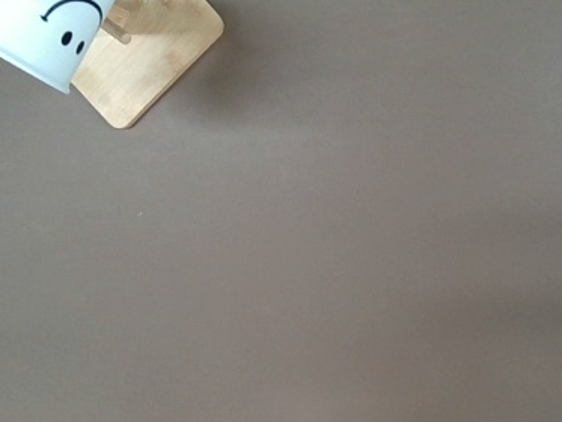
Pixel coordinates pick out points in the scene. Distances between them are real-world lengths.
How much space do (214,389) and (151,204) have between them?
22.2cm

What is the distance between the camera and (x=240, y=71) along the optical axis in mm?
632

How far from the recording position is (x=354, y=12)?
607 mm

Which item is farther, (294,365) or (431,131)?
(294,365)

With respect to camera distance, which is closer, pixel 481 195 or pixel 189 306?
pixel 481 195

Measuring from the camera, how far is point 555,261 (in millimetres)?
594

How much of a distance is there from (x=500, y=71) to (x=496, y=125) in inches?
2.11

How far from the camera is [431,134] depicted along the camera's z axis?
0.60 metres

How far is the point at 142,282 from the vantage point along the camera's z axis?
67.1 cm

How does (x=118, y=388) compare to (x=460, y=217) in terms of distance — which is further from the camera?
(x=118, y=388)

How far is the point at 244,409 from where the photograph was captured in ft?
2.18

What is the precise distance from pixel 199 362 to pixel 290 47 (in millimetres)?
359

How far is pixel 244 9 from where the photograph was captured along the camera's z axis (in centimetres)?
62.5

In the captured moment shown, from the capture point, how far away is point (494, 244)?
1.979 ft

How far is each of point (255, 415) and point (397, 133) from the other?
356mm

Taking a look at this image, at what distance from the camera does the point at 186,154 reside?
0.65 m

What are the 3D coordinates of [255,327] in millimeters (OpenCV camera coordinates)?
(-28, 132, 655)

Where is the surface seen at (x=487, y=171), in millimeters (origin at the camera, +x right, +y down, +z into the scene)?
(215, -42, 598)

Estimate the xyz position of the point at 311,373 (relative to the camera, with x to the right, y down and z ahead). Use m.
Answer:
(0.034, 0.184, 0.649)

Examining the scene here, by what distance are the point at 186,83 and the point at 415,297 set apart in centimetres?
33.4

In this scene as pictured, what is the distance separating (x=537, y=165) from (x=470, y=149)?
0.231 ft
